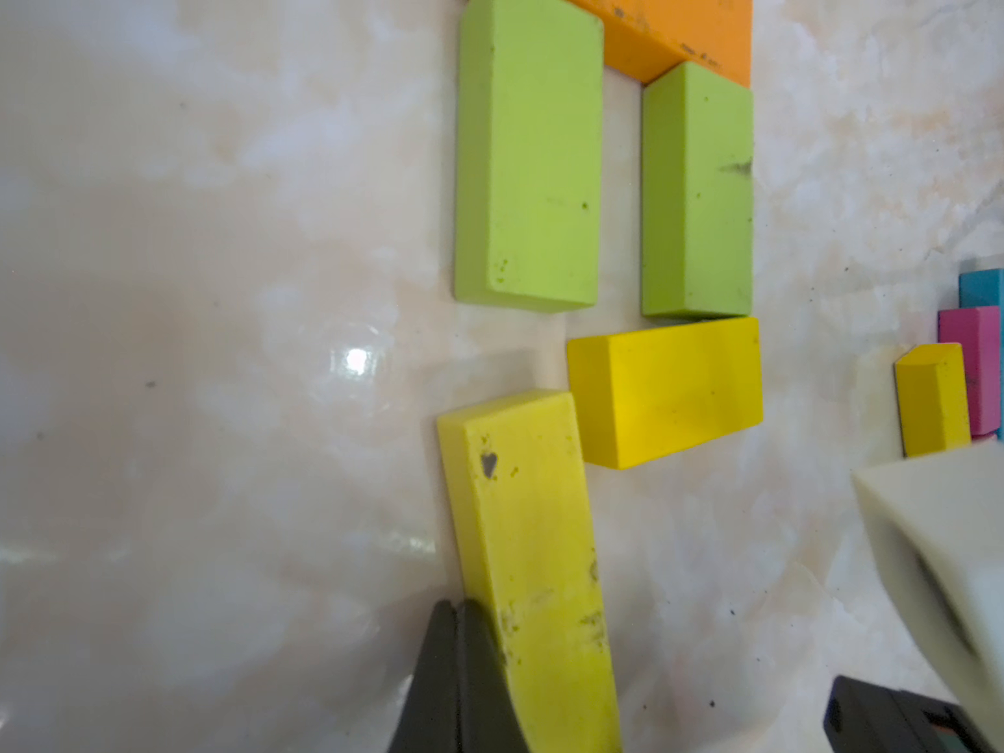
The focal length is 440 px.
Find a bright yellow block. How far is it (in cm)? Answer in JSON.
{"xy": [667, 392], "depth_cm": 10.9}
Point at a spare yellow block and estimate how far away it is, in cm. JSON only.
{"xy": [931, 397], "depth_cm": 19.4}
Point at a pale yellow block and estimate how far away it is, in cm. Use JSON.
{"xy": [523, 539], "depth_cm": 8.8}
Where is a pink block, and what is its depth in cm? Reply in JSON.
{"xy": [970, 364], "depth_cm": 21.7}
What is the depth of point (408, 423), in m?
0.093
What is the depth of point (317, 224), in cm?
8.4
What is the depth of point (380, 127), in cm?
8.9
